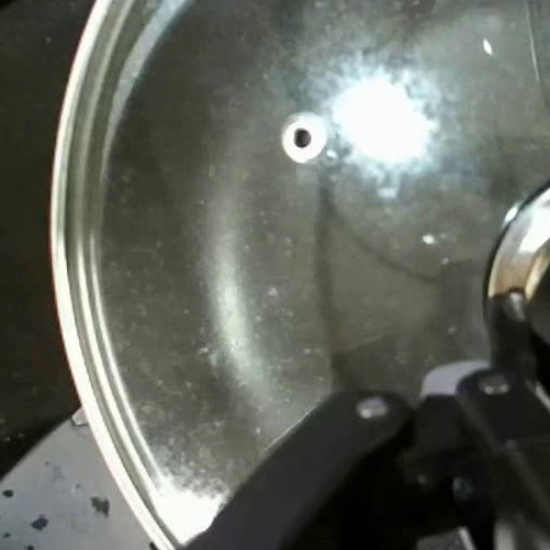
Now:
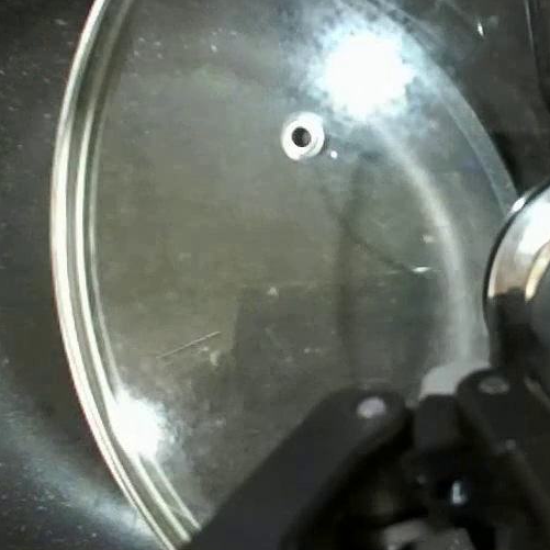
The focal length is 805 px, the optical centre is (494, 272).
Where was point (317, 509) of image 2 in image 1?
on the gripper
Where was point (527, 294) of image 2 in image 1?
moved
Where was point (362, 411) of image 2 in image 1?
on the gripper
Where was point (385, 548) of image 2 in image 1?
on the gripper
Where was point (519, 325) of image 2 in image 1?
on the gripper
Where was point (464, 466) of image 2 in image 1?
on the gripper
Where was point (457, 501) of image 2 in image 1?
on the gripper
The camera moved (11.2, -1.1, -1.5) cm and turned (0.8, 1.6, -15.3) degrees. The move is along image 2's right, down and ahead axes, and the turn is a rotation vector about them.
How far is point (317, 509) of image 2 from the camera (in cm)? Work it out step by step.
Match in image 1: it moves with the camera, so can't triangulate
Depth: about 9.6 cm
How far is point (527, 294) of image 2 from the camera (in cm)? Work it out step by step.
Match in image 1: it moved, so can't triangulate
Depth: about 15.3 cm
